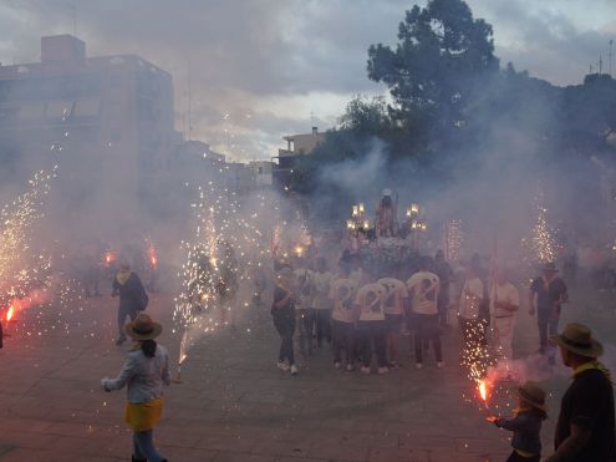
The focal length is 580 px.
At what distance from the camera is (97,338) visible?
10102mm

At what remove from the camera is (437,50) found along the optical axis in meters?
22.4

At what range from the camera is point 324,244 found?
2025cm

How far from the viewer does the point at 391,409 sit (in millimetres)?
6455

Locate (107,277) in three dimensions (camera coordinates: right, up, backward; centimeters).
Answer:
(-621, -143, -1795)

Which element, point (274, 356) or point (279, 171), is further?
point (279, 171)

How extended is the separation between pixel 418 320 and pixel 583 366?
16.2ft

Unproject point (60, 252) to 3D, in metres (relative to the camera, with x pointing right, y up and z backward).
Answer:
(-7.67, -0.65, -17.93)

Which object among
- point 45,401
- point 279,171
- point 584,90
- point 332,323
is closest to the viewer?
point 45,401

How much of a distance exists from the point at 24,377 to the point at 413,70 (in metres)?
18.9

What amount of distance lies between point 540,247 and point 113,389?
20.1m

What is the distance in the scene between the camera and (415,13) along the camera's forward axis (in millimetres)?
22879

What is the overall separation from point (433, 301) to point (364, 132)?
18247 millimetres

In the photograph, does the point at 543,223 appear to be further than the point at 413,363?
Yes

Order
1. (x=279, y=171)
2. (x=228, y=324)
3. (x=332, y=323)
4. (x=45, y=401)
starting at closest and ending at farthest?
(x=45, y=401), (x=332, y=323), (x=228, y=324), (x=279, y=171)

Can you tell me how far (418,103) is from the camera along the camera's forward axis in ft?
75.6

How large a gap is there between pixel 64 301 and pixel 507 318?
35.7 ft

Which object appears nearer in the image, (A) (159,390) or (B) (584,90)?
(A) (159,390)

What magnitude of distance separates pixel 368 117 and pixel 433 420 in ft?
68.8

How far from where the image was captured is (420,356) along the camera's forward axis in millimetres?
8170

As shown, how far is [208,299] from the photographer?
43.8 feet

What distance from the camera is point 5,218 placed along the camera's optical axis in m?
18.7

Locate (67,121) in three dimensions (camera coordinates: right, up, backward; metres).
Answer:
(-11.25, 5.13, -27.11)
